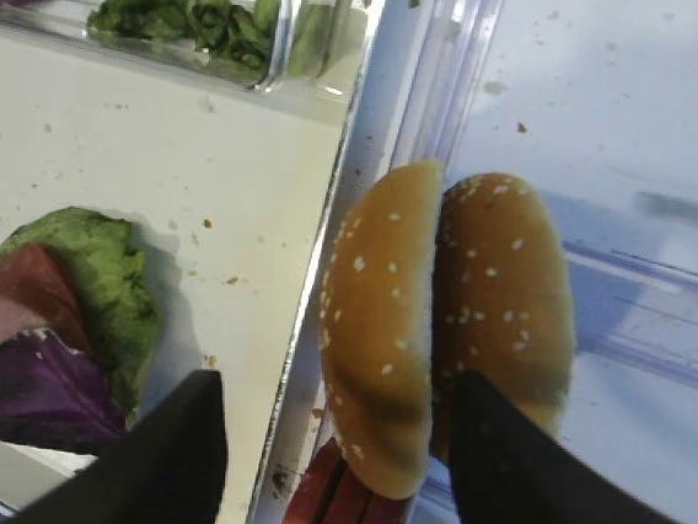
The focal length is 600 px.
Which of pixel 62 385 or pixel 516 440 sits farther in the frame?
pixel 62 385

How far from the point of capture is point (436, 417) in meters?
0.156

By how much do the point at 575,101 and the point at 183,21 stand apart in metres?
0.144

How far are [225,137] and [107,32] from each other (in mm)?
66

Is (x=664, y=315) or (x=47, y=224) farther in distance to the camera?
(x=47, y=224)

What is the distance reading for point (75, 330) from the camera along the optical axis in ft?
0.776

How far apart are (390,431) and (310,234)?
11.5 centimetres

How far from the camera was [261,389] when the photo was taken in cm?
26.2

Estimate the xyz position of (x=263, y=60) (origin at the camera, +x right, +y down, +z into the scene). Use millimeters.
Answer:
(-30, -71, 211)

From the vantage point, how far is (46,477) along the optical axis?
1.021 feet

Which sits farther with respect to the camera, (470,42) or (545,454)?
(470,42)

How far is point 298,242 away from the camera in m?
0.242

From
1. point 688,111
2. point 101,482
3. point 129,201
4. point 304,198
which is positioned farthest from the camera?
point 129,201

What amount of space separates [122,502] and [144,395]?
21.9 cm

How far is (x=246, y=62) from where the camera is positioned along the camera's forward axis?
0.211 metres

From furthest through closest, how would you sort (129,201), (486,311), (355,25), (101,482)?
(129,201), (355,25), (486,311), (101,482)

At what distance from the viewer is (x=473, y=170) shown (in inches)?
8.50

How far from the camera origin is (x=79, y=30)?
0.253m

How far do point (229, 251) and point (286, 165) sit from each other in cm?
4.6

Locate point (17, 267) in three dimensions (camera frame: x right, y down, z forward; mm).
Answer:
(-140, 2, 253)

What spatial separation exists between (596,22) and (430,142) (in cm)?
6.4

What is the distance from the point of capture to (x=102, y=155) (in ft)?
0.862

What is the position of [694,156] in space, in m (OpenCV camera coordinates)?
(0.110, -0.033, 0.193)
